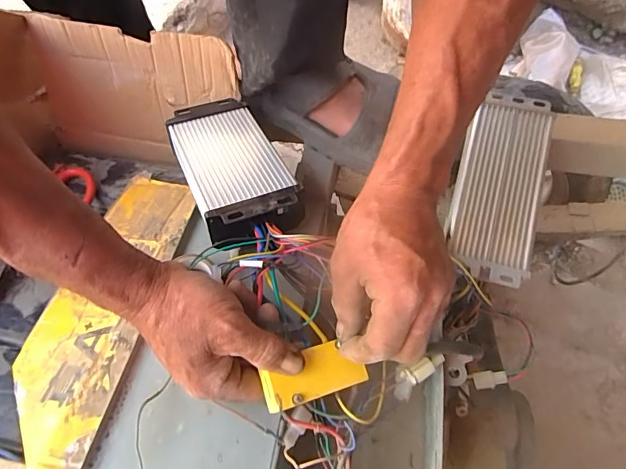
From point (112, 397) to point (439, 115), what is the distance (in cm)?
31.4

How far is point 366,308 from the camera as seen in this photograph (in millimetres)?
326

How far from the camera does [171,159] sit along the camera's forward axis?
564 millimetres

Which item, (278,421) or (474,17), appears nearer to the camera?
(474,17)

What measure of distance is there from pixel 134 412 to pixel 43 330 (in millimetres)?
123

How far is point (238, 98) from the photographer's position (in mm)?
480

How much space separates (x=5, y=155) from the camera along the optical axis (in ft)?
0.833

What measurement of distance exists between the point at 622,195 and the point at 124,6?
0.968m

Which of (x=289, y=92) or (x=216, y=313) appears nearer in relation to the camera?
(x=216, y=313)

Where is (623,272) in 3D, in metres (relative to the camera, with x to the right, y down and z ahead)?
(0.692, 0.085, 0.981)

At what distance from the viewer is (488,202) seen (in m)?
0.448

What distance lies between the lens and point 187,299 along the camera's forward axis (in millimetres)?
292

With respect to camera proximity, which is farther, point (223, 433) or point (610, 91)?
point (610, 91)

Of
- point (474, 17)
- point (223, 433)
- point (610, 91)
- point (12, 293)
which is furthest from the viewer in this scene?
point (610, 91)

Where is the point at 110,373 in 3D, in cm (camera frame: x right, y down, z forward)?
(-16.2, 11.1, 35.1)

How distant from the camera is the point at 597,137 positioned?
1.709 ft

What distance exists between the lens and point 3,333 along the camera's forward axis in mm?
407

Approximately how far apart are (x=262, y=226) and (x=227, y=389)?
0.136 metres

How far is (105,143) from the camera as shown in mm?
556

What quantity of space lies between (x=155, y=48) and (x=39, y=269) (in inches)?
11.50

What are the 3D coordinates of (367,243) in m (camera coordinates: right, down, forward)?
(0.036, 0.006, 0.292)

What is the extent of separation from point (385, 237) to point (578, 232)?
48.2 centimetres

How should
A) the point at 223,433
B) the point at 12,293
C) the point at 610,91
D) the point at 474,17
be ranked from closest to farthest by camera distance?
the point at 474,17
the point at 223,433
the point at 12,293
the point at 610,91
